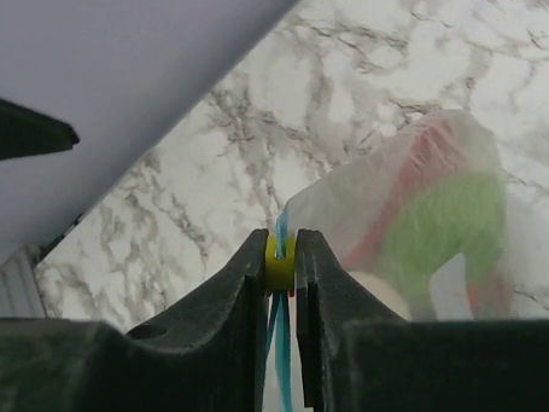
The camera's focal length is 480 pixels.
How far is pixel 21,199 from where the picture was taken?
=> It's about 638 millimetres away.
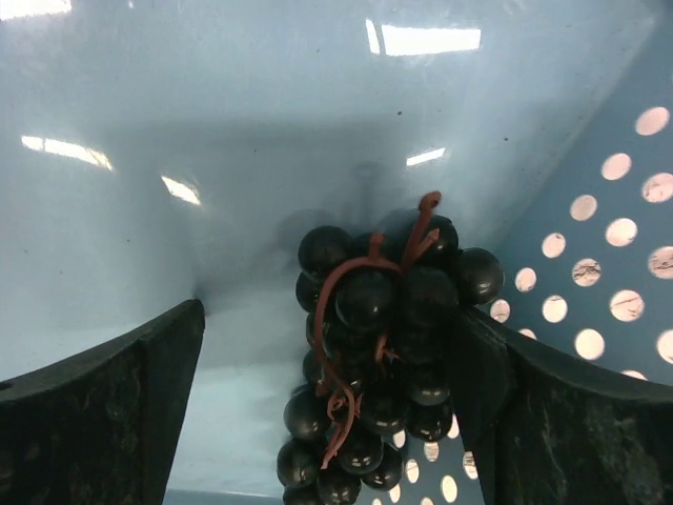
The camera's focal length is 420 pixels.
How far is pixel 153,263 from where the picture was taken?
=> It's about 141 millimetres away.
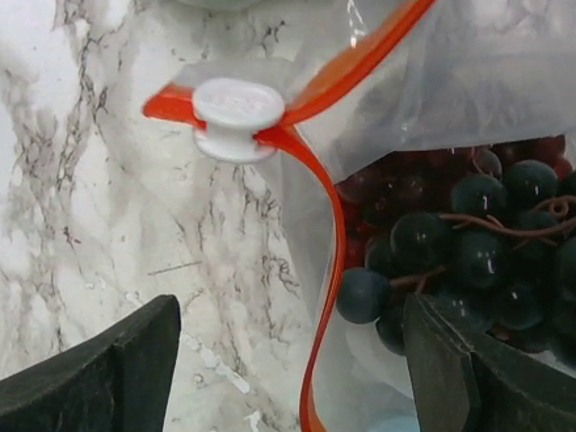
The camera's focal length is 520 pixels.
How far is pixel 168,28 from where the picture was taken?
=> It's about 341 millimetres away.
